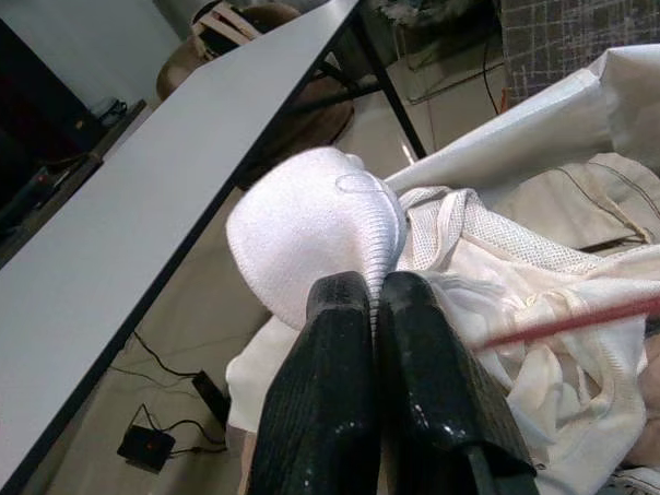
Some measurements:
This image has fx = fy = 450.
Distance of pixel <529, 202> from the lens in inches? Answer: The estimated depth of pixel <529, 202> from the camera is 13.6 in.
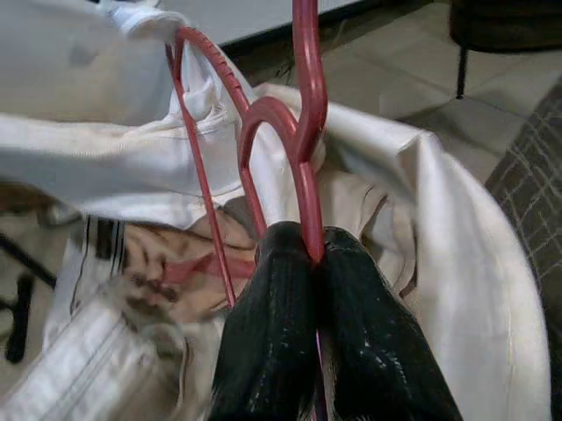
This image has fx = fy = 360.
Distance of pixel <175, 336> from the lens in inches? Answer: The estimated depth of pixel <175, 336> from the camera is 10.4 in.
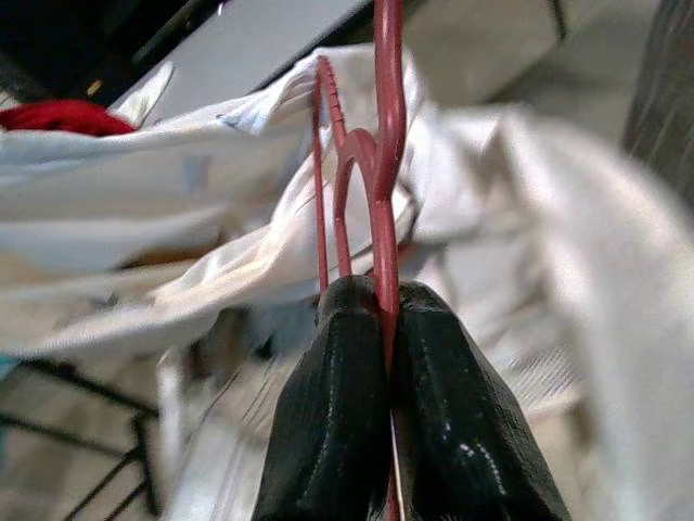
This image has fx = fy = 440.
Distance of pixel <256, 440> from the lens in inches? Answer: The estimated depth of pixel <256, 440> from the camera is 10.7 in.
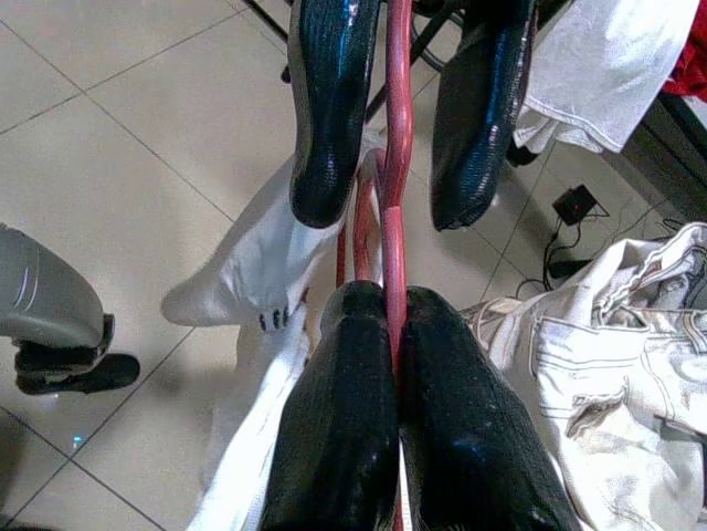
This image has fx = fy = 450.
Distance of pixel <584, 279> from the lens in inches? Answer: The estimated depth of pixel <584, 279> from the camera is 17.6 in.
